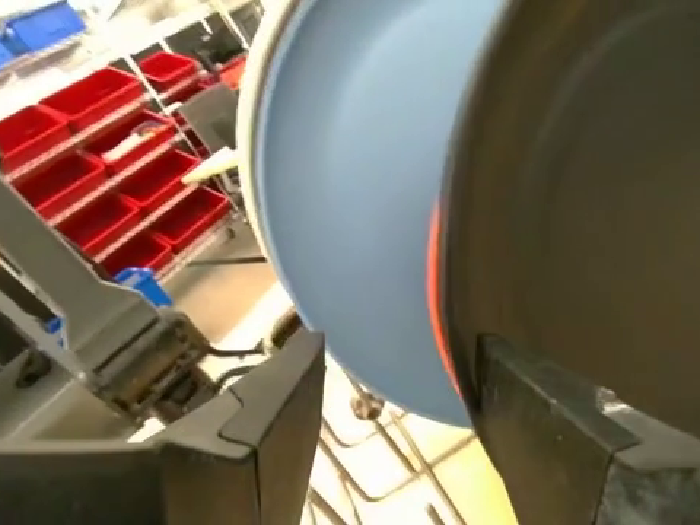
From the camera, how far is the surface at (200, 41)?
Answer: 3688 mm
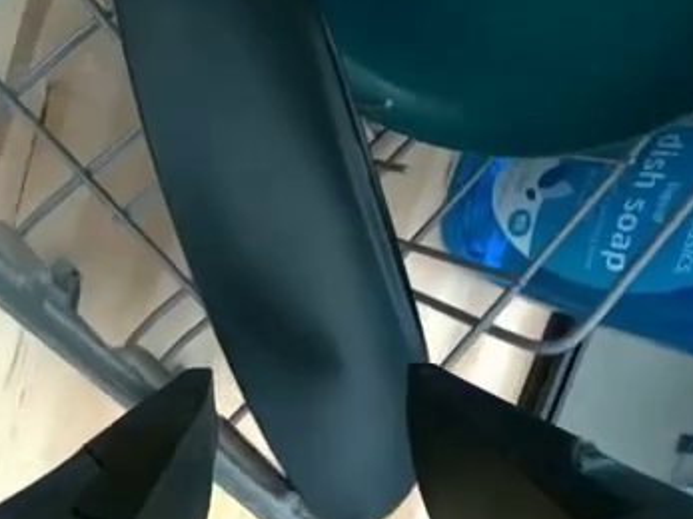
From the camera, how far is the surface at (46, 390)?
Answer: 265 mm
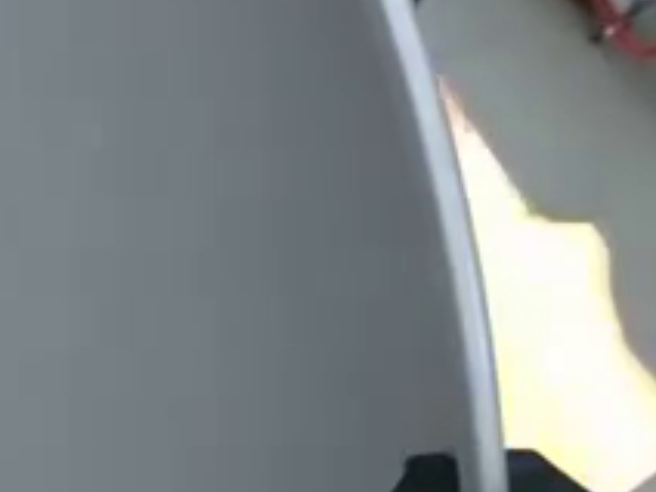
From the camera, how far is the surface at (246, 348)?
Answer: 134 mm
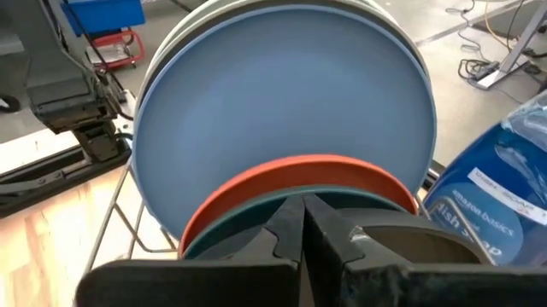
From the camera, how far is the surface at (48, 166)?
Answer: 375 mm
